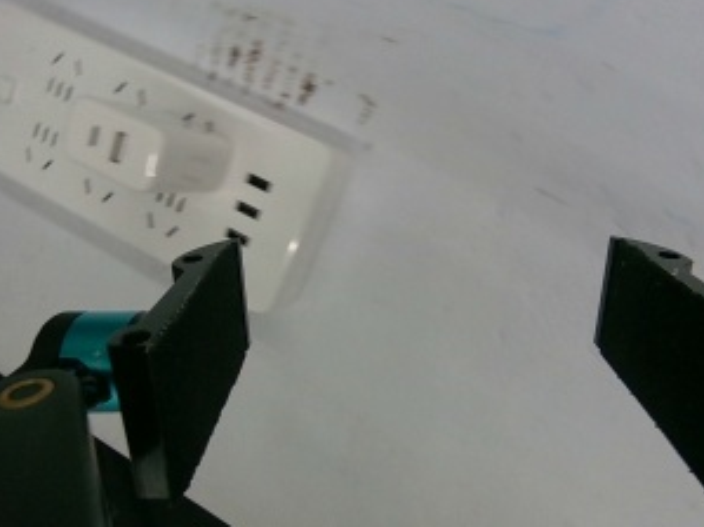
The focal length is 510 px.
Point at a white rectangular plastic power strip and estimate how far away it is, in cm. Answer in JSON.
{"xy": [93, 121], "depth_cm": 22.5}
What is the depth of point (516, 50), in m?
0.231
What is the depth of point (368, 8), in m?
0.248
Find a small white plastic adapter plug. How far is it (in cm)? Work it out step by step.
Pixel: (140, 144)
Endpoints: (69, 125), (221, 176)
Size in pixels = sqrt((221 - 69)^2 + (176 - 125)^2) = 160 px
True size ≈ 7.0 cm
Depth = focal length * true size / size in pixels = 510 * 7.0 / 160 = 22.3 cm
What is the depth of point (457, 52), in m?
0.238
